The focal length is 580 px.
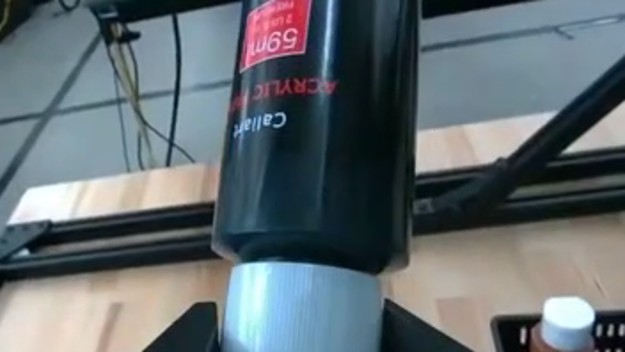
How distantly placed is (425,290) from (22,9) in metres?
4.698

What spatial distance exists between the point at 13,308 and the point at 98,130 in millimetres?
2326

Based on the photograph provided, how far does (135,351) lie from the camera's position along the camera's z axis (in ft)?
1.630

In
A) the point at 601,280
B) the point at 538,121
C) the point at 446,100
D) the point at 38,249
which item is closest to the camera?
the point at 601,280

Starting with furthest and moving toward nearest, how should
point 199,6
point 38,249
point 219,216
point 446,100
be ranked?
point 446,100, point 199,6, point 38,249, point 219,216

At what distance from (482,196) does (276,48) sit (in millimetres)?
484

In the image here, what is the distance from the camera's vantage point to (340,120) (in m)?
0.099

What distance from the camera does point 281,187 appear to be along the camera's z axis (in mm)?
96

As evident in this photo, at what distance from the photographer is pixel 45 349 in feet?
1.679

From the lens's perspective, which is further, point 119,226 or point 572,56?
point 572,56

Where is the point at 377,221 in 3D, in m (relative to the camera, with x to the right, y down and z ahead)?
(0.010, 0.008, 0.097)

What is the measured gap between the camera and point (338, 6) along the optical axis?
0.350ft

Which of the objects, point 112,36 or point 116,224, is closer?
point 116,224

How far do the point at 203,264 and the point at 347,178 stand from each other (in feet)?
1.650

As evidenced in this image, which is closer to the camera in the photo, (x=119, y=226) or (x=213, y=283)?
(x=213, y=283)

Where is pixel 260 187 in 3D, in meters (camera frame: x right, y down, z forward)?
(-0.009, 0.002, 0.098)

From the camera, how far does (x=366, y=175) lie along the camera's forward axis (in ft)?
0.321

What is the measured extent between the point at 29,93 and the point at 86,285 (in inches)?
120.25

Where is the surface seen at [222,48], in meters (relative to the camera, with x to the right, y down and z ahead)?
(-0.518, -0.718, 3.294)

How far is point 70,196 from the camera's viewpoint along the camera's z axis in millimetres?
715

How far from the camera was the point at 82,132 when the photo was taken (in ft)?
9.006

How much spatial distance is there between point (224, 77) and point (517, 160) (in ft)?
8.554

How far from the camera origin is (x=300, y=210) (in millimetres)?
94
